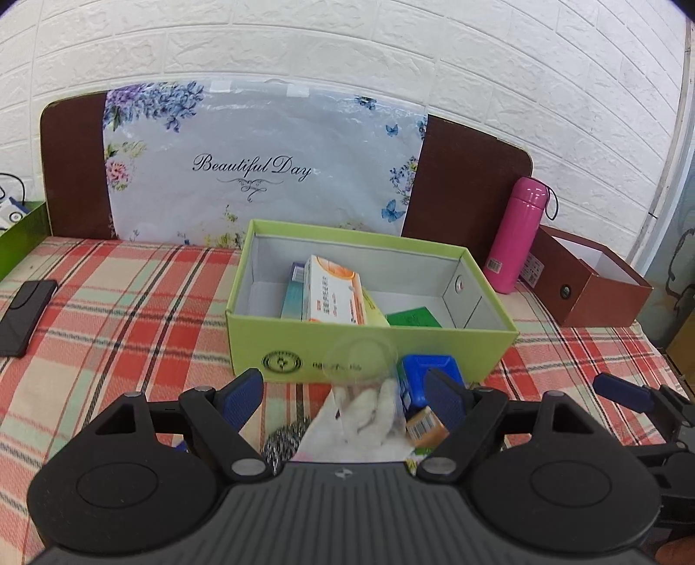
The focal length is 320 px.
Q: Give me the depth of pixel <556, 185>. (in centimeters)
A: 50.0 cm
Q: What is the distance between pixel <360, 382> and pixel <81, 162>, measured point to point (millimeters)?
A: 538 mm
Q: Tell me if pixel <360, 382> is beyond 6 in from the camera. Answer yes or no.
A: Yes
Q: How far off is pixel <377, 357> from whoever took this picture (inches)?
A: 11.3 in
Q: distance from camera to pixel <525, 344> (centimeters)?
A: 41.0 cm
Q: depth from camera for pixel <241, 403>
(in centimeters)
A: 11.0 cm
